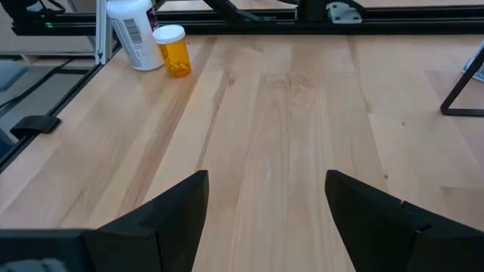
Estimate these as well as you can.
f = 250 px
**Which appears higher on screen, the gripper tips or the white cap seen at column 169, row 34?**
the white cap seen at column 169, row 34

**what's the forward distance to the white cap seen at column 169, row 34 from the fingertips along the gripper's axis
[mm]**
274

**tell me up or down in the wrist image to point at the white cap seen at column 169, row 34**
up

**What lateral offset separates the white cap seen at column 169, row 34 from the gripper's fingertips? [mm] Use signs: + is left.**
115

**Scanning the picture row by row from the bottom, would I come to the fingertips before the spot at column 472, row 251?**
no

